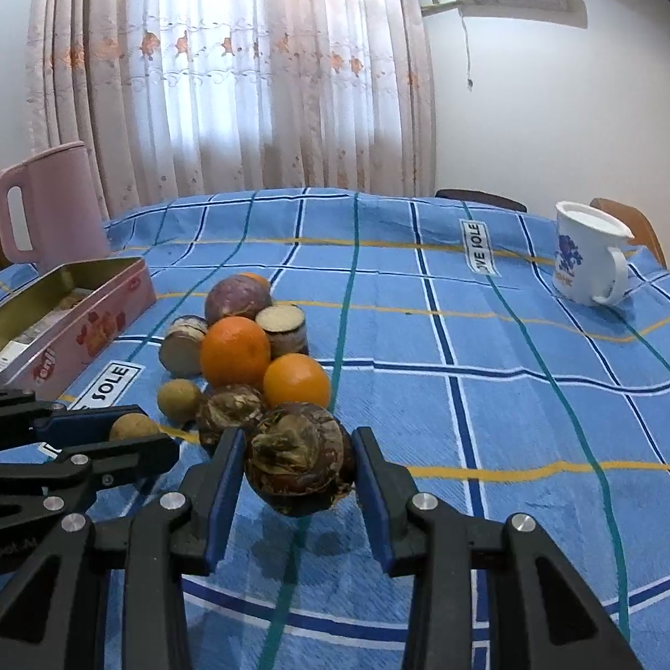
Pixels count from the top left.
Prompt: If you listed the objects in the order a Hebrew reader scans a line, which comes last, the tall pink jug or the dark wrinkled brown fruit @ (298, 452)?
Response: the tall pink jug

Prompt: Would taping a card over the right half of the image leave the tall pink jug mostly uncovered?
Response: yes

Prompt: For a time-of-flight sensor at the lens, would the tall pink jug or the dark wrinkled brown fruit @ (298, 452) return its echo later? Answer the dark wrinkled brown fruit @ (298, 452) or the tall pink jug.
Response: the tall pink jug

